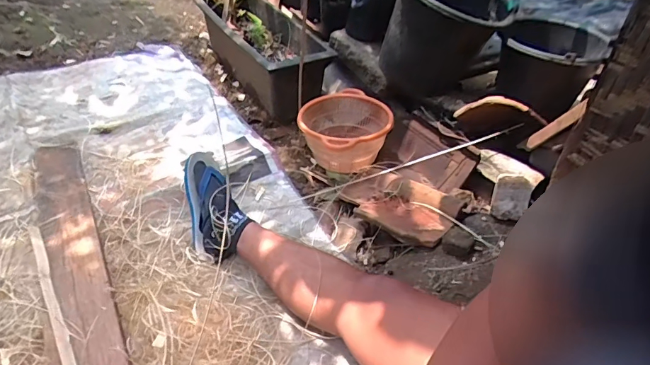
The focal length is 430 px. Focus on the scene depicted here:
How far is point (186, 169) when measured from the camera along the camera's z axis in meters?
1.03

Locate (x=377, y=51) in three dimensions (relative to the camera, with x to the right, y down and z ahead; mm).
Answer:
(158, -389, 1277)

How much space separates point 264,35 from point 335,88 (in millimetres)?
321

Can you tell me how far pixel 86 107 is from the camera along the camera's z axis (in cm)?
131.9

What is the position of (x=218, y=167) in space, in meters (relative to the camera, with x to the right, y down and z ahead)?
(-0.269, -0.039, 1.086)

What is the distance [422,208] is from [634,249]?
62.2cm

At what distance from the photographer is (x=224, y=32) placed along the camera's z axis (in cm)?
131.4

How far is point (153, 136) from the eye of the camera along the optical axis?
1.26 meters

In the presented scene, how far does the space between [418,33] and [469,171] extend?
1.202 ft

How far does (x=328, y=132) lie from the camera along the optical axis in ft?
4.13

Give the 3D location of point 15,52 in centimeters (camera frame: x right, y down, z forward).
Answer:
(-103.6, -43.5, 144.0)

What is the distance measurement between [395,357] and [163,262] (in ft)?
1.82

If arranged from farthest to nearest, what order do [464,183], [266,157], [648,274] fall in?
[266,157], [464,183], [648,274]

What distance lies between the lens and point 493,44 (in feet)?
4.30

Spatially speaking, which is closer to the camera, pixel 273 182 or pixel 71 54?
pixel 273 182

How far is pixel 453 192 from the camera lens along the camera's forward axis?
3.449ft

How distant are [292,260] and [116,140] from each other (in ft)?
2.46

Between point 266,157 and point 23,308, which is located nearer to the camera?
point 23,308

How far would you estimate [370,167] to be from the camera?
112.6 cm

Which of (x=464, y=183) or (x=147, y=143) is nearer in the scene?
(x=464, y=183)

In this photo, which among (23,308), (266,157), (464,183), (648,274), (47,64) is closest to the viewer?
(648,274)

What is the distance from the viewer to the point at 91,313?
2.292ft

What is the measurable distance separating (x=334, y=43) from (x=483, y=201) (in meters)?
0.66
